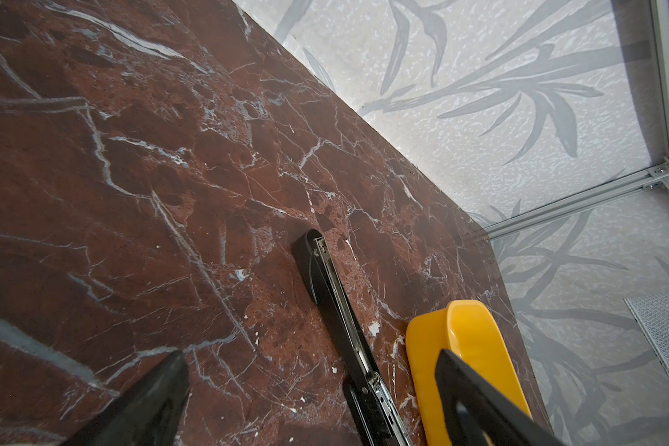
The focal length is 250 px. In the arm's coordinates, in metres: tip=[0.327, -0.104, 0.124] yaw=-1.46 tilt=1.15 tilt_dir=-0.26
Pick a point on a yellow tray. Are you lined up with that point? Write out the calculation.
Yellow tray: at (459, 329)
Where the gripper would land, going straight down: (202, 377)
Gap right in the image ~ 0.368 m
Gap up in the image ~ 0.062 m
Image right, in the arm's axes = (cos(yaw), sin(yaw)) = (cos(-1.46), sin(-1.46)) = (0.111, -0.994)
Image up, in the arm's axes = (-sin(yaw), cos(yaw)) = (0.994, 0.111)
Move = gap right * image right + gap up * image up = 0.368 * (0.111, -0.994) + 0.062 * (0.994, 0.111) = (0.102, -0.359) m
Goal = tip + move = (0.327, -0.104) + (0.102, -0.359) = (0.429, -0.463) m
Distance to move = sqrt(0.102**2 + (-0.359)**2) = 0.373 m
Lined up (within 0.02 m)? 0.373 >= 0.02, so no
